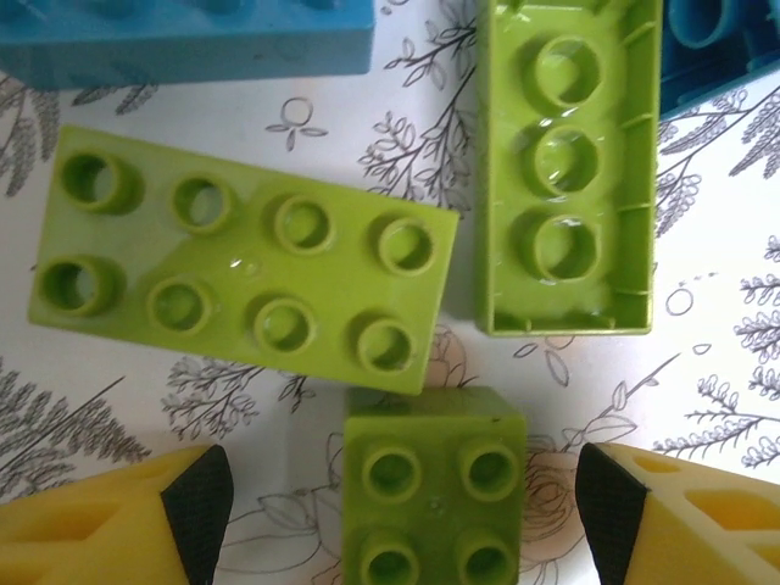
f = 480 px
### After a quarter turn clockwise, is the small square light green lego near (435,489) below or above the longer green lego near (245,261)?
below

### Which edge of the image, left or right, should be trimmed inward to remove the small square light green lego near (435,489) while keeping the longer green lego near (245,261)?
right

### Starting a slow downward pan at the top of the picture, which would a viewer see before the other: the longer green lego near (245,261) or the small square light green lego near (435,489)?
the longer green lego

